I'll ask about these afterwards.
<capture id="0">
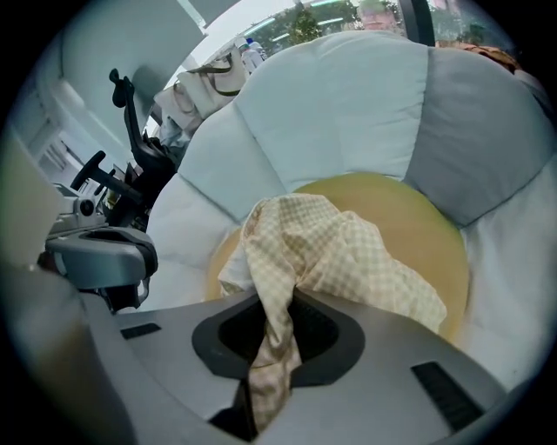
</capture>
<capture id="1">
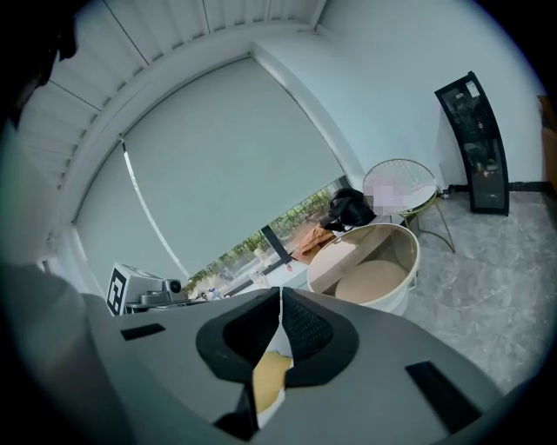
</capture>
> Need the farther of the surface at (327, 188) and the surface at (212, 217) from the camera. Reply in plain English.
Farther: the surface at (327, 188)
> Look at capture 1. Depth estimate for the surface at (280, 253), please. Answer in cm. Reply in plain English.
That's 114.5 centimetres.
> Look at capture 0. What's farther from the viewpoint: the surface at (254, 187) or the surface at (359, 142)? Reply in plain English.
Probably the surface at (254, 187).
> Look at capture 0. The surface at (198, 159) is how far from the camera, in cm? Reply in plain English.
I'd say 28.5 centimetres.
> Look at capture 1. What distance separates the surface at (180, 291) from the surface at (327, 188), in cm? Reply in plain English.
It's about 153.2 centimetres.
